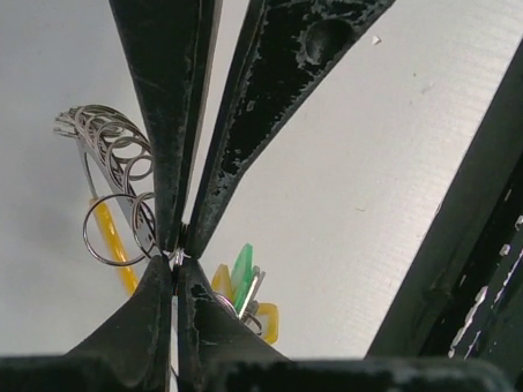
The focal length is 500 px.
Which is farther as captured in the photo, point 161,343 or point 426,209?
point 426,209

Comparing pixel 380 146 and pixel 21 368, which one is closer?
pixel 21 368

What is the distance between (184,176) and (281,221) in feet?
0.636

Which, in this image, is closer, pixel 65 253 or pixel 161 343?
pixel 161 343

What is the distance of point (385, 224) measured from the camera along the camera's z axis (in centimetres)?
30.5

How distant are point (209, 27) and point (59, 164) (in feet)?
0.817

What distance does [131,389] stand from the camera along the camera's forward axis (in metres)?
0.042

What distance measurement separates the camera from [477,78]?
0.295 m

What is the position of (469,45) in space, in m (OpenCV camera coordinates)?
(0.111, -0.082, 0.293)

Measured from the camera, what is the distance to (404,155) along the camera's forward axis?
300 mm

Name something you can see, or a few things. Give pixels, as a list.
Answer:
- coiled keyring [111, 152]

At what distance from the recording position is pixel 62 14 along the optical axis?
29.2cm

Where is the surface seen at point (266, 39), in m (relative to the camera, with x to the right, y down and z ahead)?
(0.000, -0.026, 0.085)

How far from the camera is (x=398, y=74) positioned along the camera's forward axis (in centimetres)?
29.5

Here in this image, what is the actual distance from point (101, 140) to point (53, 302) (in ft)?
0.615

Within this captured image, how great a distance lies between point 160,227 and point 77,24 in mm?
216

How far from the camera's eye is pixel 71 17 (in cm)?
29.2

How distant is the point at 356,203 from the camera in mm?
304
